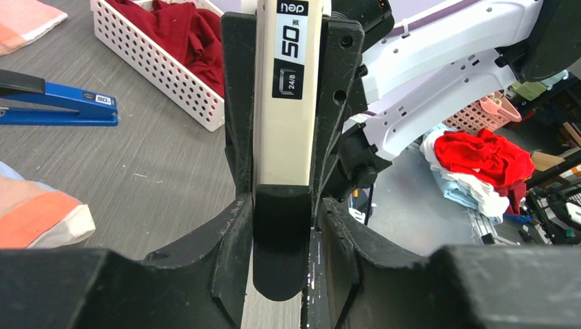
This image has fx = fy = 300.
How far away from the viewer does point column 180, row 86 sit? about 481 millimeters
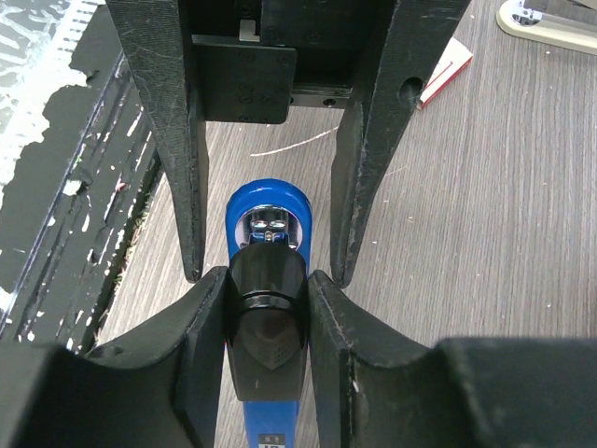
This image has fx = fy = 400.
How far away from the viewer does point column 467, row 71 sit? about 359 millimeters
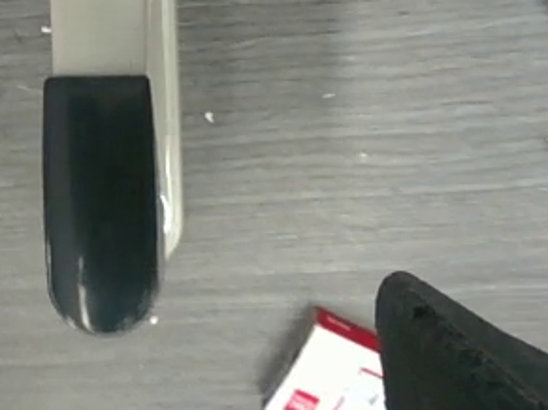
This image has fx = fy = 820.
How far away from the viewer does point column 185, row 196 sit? about 259 millimeters
